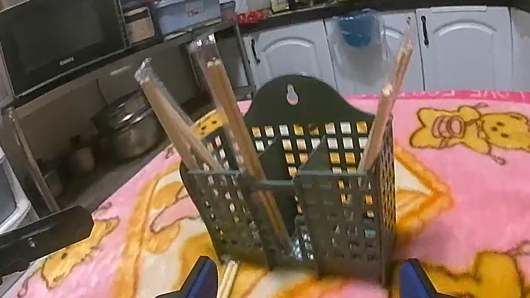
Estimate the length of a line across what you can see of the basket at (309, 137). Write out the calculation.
Real size ≈ 17.3 cm
Edge pixels: (280, 267), (302, 75)
Size in pixels = √((302 − 280)² + (267 − 75)²) = 193 px
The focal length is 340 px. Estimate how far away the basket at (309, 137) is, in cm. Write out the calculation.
Depth = focal length × real size / size in pixels = 340 × 17.3 / 193 = 30.5 cm
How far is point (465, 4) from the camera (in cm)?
113.8
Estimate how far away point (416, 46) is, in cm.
131.3
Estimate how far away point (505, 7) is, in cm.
107.1
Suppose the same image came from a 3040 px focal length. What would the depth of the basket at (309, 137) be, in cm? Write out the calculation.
Depth = focal length × real size / size in pixels = 3040 × 17.3 / 193 = 272.5 cm
